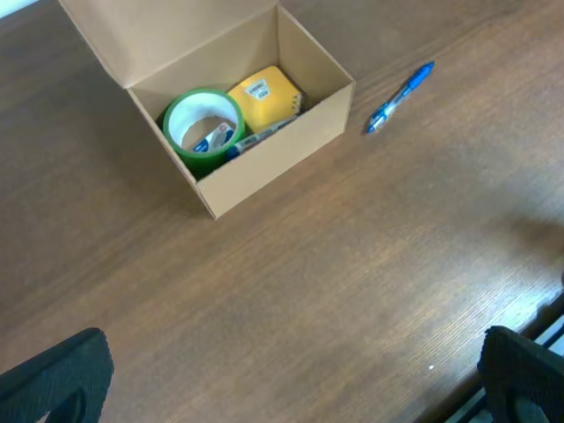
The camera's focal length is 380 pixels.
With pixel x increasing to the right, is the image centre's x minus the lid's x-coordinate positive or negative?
positive

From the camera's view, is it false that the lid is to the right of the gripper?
yes

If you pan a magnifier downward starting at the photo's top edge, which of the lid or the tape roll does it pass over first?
the lid

